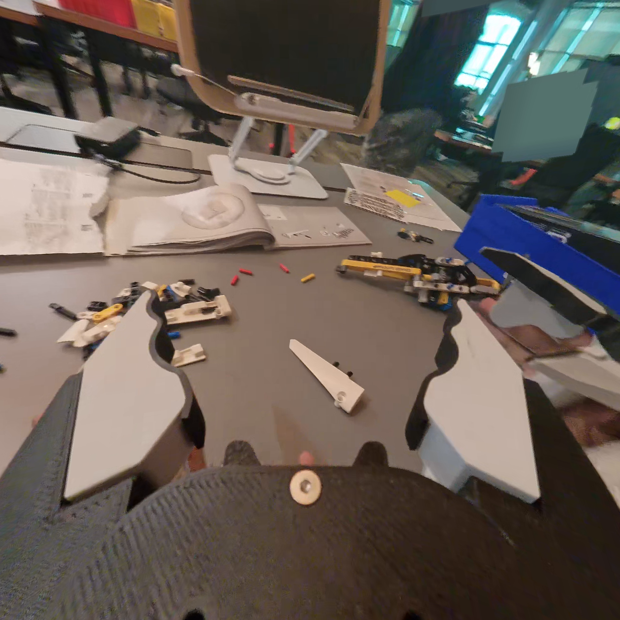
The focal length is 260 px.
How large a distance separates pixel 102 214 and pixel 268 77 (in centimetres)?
28.8

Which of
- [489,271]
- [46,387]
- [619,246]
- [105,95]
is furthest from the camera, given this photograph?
[105,95]

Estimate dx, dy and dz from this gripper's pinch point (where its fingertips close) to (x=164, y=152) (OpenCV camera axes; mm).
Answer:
(-284, -293, 355)

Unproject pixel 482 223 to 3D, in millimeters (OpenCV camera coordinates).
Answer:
(311, -156, 470)

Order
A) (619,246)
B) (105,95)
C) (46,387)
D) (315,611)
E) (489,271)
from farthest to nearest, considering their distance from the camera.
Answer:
(105,95), (489,271), (619,246), (46,387), (315,611)

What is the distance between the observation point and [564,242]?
414 millimetres

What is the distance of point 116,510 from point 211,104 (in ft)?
1.449

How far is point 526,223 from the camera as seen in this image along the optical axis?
0.411 metres

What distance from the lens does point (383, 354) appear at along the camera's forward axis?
0.284m

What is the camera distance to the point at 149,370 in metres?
0.080

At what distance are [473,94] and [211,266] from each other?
692.7cm

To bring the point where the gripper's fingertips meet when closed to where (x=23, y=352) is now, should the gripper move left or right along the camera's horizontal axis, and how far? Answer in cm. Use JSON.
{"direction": "left", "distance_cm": 21.5}

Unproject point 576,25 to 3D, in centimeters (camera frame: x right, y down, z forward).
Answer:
(478.4, -510.8, 466.8)

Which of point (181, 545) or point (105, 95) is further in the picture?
point (105, 95)

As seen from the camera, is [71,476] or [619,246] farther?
[619,246]

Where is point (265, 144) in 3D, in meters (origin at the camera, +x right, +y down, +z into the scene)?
(-0.512, -1.910, 3.001)

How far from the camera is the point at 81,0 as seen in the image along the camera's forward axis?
1058mm

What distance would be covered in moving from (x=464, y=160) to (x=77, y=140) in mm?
2625

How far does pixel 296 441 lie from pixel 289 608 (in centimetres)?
17.3

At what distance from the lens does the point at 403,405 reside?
24.6 centimetres

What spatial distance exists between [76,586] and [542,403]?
0.346ft

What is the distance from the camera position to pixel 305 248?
1.290 ft

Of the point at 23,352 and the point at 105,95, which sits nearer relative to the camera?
the point at 23,352

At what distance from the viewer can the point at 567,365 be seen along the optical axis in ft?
0.446

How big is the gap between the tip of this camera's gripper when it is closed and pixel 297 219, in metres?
0.324

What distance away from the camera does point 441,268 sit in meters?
0.344

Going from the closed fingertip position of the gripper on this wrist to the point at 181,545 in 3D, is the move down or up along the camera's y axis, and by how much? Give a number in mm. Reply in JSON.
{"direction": "down", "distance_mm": 53}
